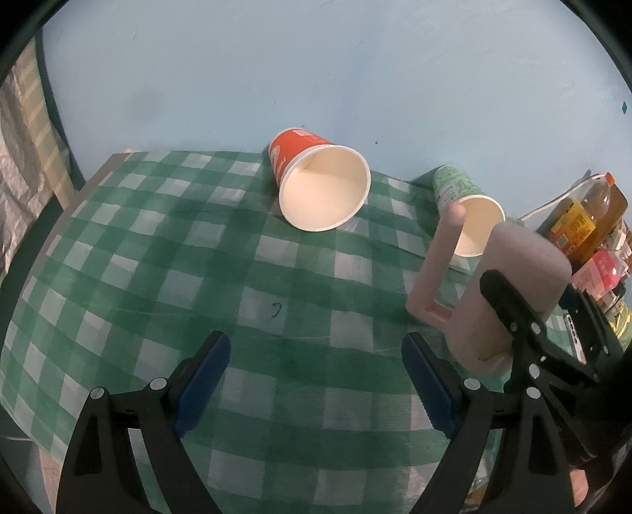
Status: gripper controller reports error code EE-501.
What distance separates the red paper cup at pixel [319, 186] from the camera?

24.0 cm

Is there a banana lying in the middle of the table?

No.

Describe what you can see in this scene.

A table with a green and white checked cloth stands against a pale blue wall, with a red paper cup and a green one lying on their sides. Black gripper parts reach in from the bottom, and a pale pink object with a handle is at the right. A clutter of items, including a bottle, sits at the right edge.

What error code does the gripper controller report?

EE-501

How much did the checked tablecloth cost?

Can't tell from the photo.

